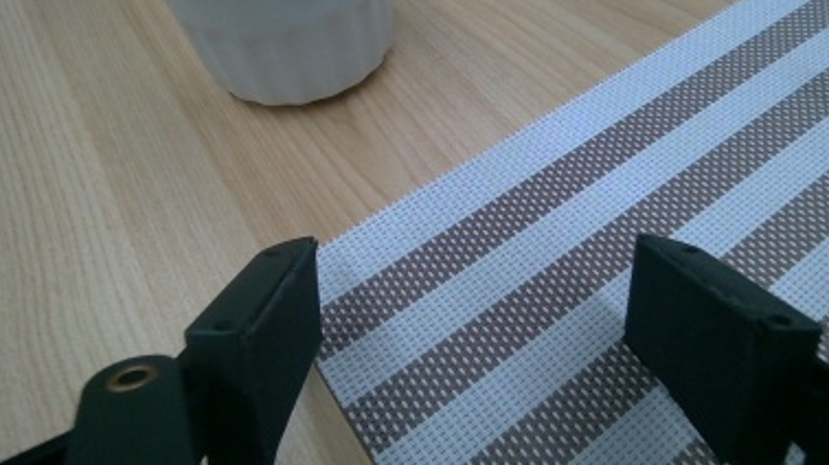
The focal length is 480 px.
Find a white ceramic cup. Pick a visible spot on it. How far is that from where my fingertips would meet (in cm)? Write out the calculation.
Where the fingertips would meet: pixel (470, 269), depth: about 11.2 cm
White ceramic cup: pixel (288, 29), depth: about 12.0 cm
Ahead = object depth - fingertip depth = 12.0 - 11.2 = 0.8 cm
Right of the fingertips: about -4.5 cm
Down from the fingertips: about -6.0 cm
Total distance = sqrt(ahead^2 + right^2 + down^2) = sqrt(0.8^2 + (-4.5)^2 + (-6.0)^2) = 7.5 cm
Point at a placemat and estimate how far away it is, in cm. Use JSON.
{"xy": [722, 150], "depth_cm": 13.1}
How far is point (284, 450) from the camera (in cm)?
9.7
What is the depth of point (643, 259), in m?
0.085
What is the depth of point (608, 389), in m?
0.100
